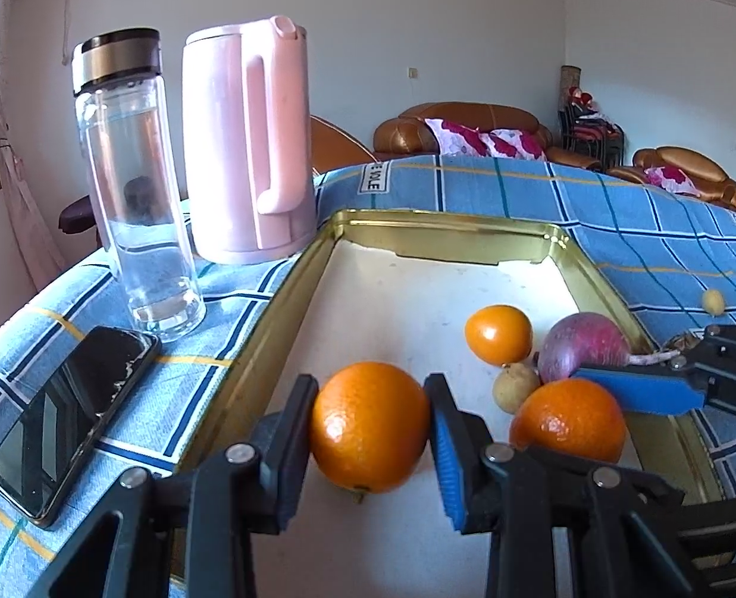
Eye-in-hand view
(1) What's the distance to the surface at [559, 72] from the camera position (centimetres)?
Solution: ~334.0cm.
(2) distance from camera to the bench near [678, 242] (centimetres)?
Solution: ~35.2cm.
(3) What's the camera depth reading for the surface at [639, 330] (centimetres)?
Solution: ~15.1cm.
(4) Distance of the surface at [409, 31] relative to the bench near [678, 242] (centimetres)?
Solution: ~282.2cm.
(5) For this image, determine the depth of the surface at [409, 31]. (in centimetres)
Solution: ~230.2cm.
(6) Need the camera-distance difference: the surface at [554, 115] minus the surface at [313, 34]. (in centimetres)
Solution: ~158.3cm.
(7) Which of the two, the surface at [247, 479] or the surface at [226, 359], is further from the camera?
Solution: The surface at [226, 359].
